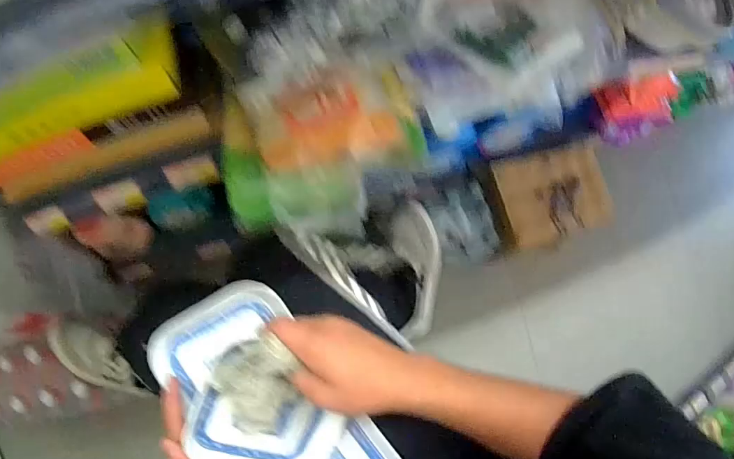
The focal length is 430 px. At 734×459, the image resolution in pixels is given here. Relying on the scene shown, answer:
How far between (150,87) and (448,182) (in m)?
0.679

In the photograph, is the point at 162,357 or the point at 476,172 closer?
the point at 162,357

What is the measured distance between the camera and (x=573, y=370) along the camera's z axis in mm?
1212

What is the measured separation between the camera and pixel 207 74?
474mm

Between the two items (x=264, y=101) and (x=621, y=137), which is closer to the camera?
(x=264, y=101)

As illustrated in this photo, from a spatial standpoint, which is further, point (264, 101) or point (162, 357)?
point (264, 101)

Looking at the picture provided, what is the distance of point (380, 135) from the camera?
50.7 centimetres

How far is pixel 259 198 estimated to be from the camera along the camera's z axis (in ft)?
1.609

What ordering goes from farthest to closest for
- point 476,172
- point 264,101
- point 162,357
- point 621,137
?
point 621,137, point 476,172, point 264,101, point 162,357

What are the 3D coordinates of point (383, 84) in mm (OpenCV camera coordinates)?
(24, -184, 527)

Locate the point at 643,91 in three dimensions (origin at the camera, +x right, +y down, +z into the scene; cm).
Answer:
(76.9, -36.3, 95.4)

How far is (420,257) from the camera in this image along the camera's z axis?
839mm

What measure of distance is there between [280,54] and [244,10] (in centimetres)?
6.0

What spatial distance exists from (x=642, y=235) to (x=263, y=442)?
1280 mm

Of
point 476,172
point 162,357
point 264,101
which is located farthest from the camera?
point 476,172

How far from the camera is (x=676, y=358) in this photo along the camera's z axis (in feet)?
4.639

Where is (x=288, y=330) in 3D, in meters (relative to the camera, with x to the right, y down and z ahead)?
(-0.065, 0.085, 0.350)

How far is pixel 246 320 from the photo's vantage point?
0.415 m

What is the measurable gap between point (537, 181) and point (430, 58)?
0.556 metres

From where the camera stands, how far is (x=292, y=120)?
0.462m

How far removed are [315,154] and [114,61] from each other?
24.5 centimetres

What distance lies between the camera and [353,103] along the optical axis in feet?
1.561

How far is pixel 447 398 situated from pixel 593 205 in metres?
0.850
